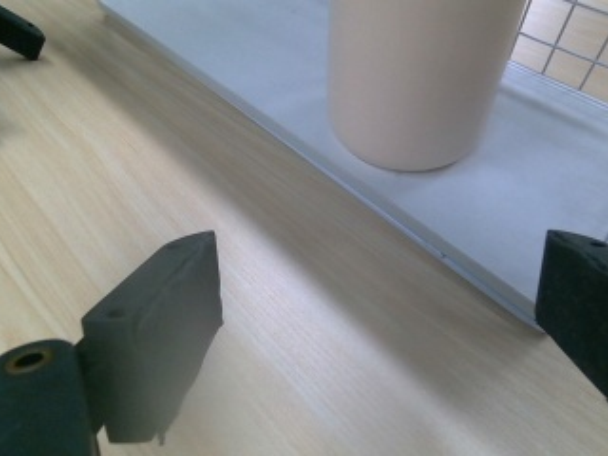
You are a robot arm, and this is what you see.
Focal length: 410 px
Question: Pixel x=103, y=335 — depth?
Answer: 6.7 centimetres

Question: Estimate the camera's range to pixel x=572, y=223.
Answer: 17.8 centimetres

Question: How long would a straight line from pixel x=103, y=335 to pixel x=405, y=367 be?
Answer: 12.5 centimetres

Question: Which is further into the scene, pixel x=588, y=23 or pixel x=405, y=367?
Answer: Pixel x=588, y=23

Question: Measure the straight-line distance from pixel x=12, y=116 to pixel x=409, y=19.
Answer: 26.0 centimetres

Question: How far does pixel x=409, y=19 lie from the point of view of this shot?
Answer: 15.1 centimetres

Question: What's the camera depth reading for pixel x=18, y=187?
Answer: 24.1 centimetres

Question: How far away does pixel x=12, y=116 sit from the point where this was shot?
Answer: 28.0 centimetres

